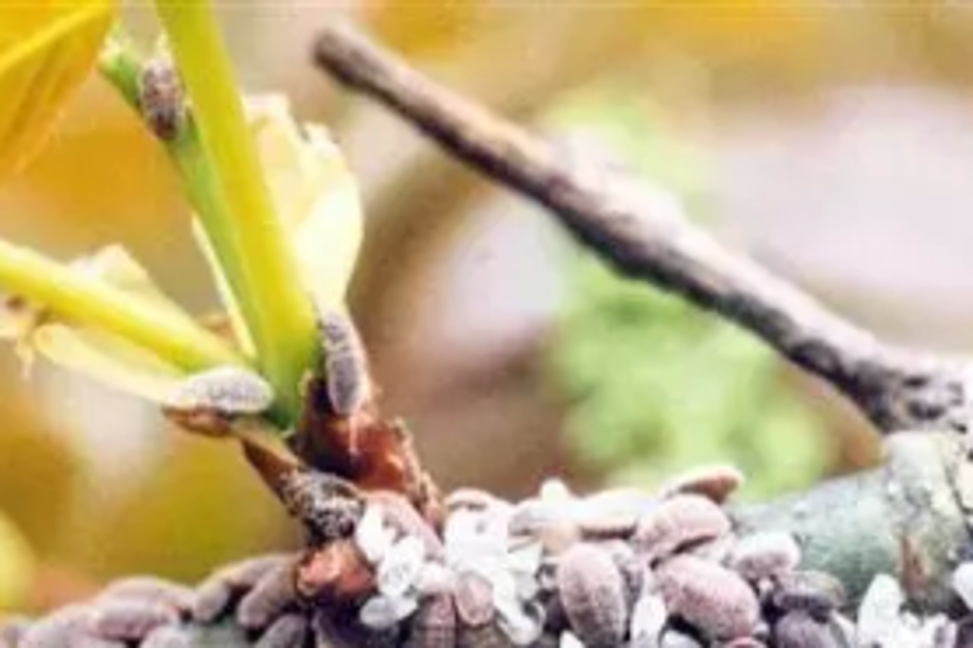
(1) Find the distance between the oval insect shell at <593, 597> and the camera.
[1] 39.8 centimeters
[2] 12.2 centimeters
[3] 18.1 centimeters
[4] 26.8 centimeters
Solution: 2
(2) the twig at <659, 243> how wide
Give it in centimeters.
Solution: 0.3 centimeters.
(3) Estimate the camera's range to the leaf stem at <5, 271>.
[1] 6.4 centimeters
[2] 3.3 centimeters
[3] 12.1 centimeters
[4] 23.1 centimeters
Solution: 3
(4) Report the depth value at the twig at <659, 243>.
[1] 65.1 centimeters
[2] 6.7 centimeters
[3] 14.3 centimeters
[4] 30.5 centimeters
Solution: 3
